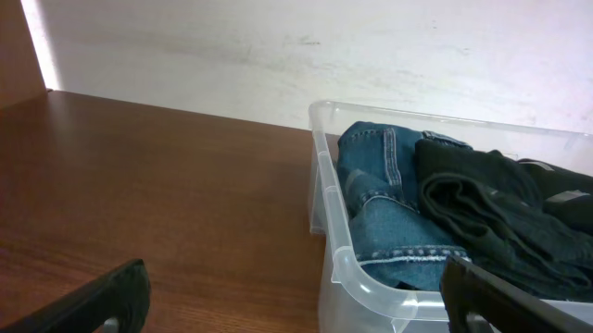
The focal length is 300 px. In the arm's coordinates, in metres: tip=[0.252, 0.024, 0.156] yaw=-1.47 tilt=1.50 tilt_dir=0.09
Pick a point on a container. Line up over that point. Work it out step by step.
Container: pixel (387, 310)
Spot straight below the gripper: below the image
Error right in the image ≈ 0.054 m
Error up in the image ≈ 0.028 m
Image right, in the arm's axes = (cos(yaw), sin(yaw)) = (cos(-1.47), sin(-1.47)) = (0.101, -0.995)
Image up, in the arm's axes = (-sin(yaw), cos(yaw)) = (0.995, 0.101)
Move = error right × image right + error up × image up = 0.054 × (0.101, -0.995) + 0.028 × (0.995, 0.101) = (0.033, -0.051) m
Goal = tip + move = (0.252, 0.024) + (0.033, -0.051) = (0.285, -0.027) m
Distance to move = √(0.033² + (-0.051)²) = 0.061 m
Lined up already (within 0.02 m)? 0.061 ≥ 0.02, so no
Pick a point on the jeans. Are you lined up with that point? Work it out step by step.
Jeans: pixel (402, 244)
Spot straight below the gripper: below the image
Error right in the image ≈ 0.082 m
Error up in the image ≈ 0.087 m
Image right, in the arm's axes = (cos(yaw), sin(yaw)) = (cos(-1.47), sin(-1.47)) = (0.101, -0.995)
Image up, in the arm's axes = (-sin(yaw), cos(yaw)) = (0.995, 0.101)
Move = error right × image right + error up × image up = 0.082 × (0.101, -0.995) + 0.087 × (0.995, 0.101) = (0.095, -0.073) m
Goal = tip + move = (0.252, 0.024) + (0.095, -0.073) = (0.347, -0.049) m
Distance to move = √(0.095² + (-0.073)²) = 0.120 m
Lined up (within 0.02 m)? 0.120 ≥ 0.02, so no
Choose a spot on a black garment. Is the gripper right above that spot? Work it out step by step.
Black garment: pixel (480, 198)
Spot straight below the gripper: below the image
Error right in the image ≈ 0.157 m
Error up in the image ≈ 0.134 m
Image right, in the arm's axes = (cos(yaw), sin(yaw)) = (cos(-1.47), sin(-1.47)) = (0.101, -0.995)
Image up, in the arm's axes = (-sin(yaw), cos(yaw)) = (0.995, 0.101)
Move = error right × image right + error up × image up = 0.157 × (0.101, -0.995) + 0.134 × (0.995, 0.101) = (0.149, -0.143) m
Goal = tip + move = (0.252, 0.024) + (0.149, -0.143) = (0.401, -0.119) m
Distance to move = √(0.149² + (-0.143)²) = 0.207 m
Lined up (within 0.02 m)? 0.207 ≥ 0.02, so no
